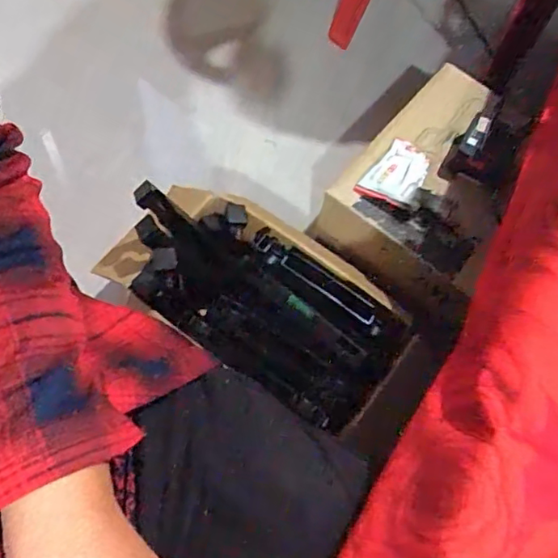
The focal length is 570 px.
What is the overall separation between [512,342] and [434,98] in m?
0.631

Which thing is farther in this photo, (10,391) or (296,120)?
(296,120)

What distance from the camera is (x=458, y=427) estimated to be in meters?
0.347

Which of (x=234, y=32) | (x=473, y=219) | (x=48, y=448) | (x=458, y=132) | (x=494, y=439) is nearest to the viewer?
(x=48, y=448)

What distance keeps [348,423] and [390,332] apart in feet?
0.391

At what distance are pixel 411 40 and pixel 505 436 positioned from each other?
4.489 feet

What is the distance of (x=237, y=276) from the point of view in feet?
2.318

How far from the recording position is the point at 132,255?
721 millimetres

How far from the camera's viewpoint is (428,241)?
0.759 meters

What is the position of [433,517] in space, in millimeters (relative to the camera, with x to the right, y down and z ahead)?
(82, 126, 305)

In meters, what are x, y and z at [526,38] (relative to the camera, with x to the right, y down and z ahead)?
(0.567, -0.553, 1.315)

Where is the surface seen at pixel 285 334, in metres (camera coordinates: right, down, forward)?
(0.007, 0.067, 0.692)

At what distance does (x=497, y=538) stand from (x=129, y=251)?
550mm

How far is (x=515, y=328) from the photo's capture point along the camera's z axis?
370 millimetres

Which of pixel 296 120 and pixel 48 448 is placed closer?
pixel 48 448

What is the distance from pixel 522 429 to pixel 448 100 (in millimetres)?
682

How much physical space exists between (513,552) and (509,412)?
0.074m

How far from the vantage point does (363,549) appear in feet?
1.062

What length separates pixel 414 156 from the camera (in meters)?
0.800

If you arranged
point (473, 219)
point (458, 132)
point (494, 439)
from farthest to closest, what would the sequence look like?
point (458, 132)
point (473, 219)
point (494, 439)

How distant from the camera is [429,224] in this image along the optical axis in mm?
765

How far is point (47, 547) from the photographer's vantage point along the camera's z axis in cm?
20.3

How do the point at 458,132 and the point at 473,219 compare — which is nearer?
the point at 473,219
